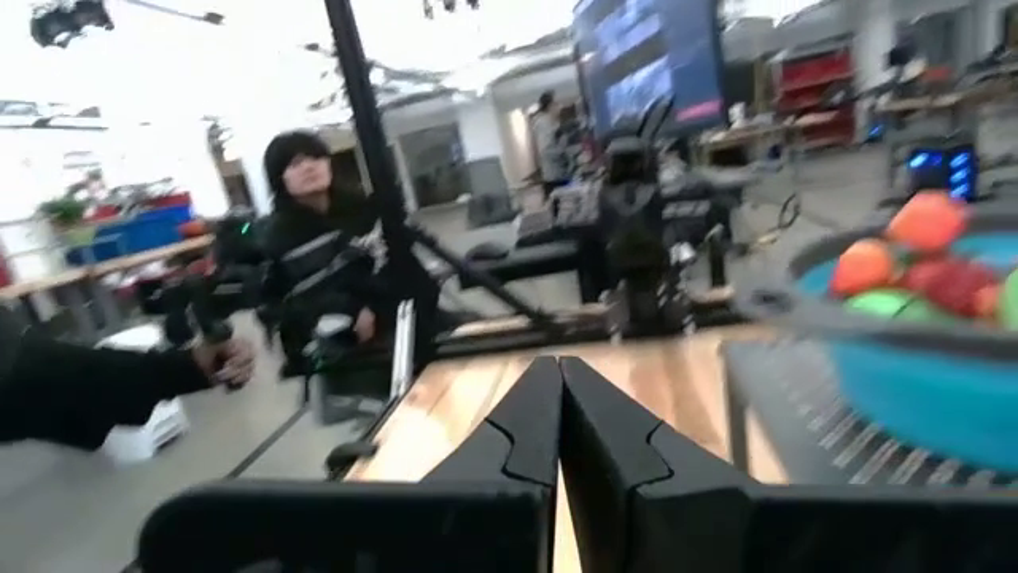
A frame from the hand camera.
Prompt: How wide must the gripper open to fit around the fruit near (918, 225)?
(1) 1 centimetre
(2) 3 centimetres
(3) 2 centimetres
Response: 2

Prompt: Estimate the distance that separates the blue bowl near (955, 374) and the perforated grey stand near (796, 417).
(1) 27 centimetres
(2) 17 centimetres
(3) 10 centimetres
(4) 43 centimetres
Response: 3

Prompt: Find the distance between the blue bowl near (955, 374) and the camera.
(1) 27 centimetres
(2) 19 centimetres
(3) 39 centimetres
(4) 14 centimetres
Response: 2

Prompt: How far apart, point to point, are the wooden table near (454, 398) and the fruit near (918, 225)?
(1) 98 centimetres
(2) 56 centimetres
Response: 2

